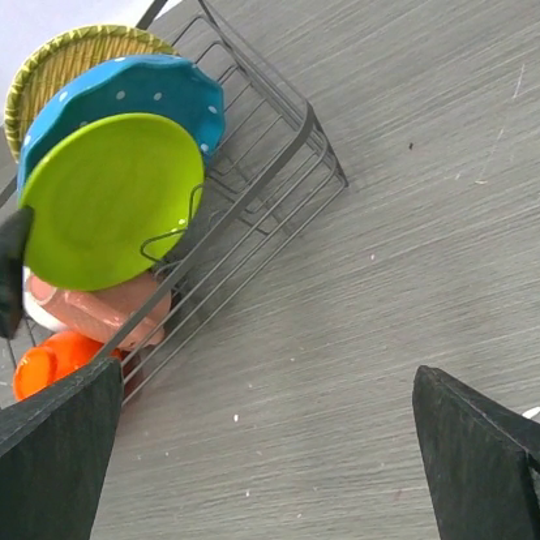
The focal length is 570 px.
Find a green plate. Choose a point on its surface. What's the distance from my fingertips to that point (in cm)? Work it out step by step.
Where the fingertips would meet: at (262, 378), depth ≈ 14.9 cm
Green plate: at (111, 183), depth ≈ 40.1 cm
Ahead = object depth - fingertip depth = 40.1 - 14.9 = 25.2 cm
Right of the fingertips ≈ -11.3 cm
Down from the fingertips ≈ -11.1 cm
Total distance = sqrt(ahead^2 + right^2 + down^2) = sqrt(25.2^2 + (-11.3)^2 + (-11.1)^2) = 29.8 cm
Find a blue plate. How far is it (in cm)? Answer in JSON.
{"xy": [142, 84], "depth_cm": 42.1}
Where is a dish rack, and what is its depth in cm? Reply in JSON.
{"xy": [238, 244], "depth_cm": 51.7}
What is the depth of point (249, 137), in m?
0.546
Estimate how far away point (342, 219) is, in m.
0.465
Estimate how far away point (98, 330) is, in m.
0.477
